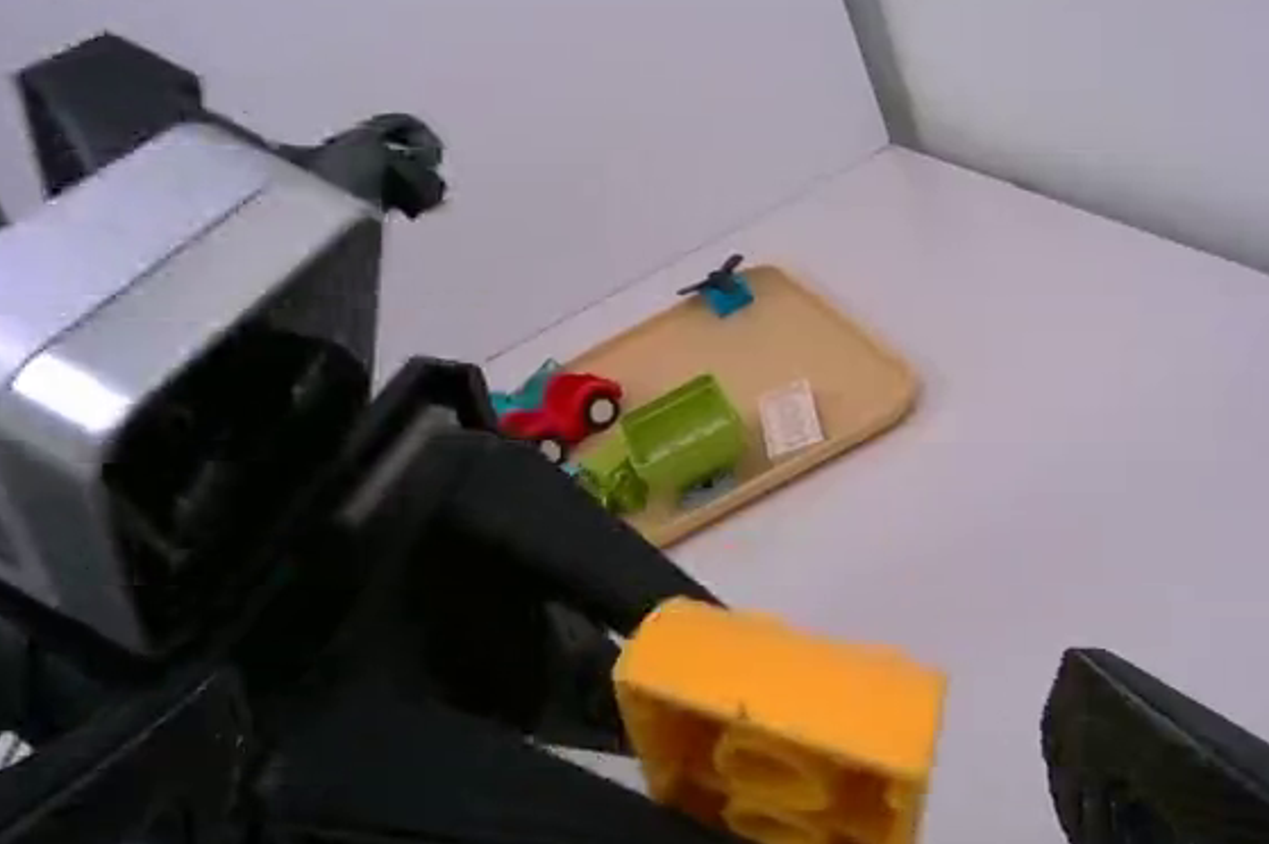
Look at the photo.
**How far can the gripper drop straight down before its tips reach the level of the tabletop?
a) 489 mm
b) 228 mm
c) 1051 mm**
b

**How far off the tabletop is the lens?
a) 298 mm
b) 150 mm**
a

